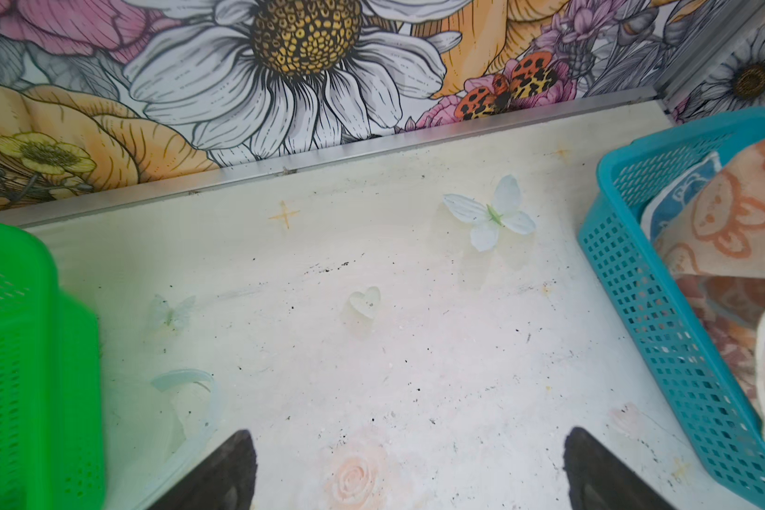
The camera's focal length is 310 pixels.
Prompt: Would cropping away the left half of the photo leave the part of the green basket near (x=38, y=421) in it?
[A] no
[B] yes
Response: A

Prompt: To bring the orange rabbit-print terry towel near (x=764, y=250) to the middle of the view, should the image content be dragged left or right?
[A] left
[B] right
Response: A

Prompt: Which way should I slide the picture under the crop box to centre the green basket near (x=38, y=421), left or right?
[A] right
[B] left
Response: A

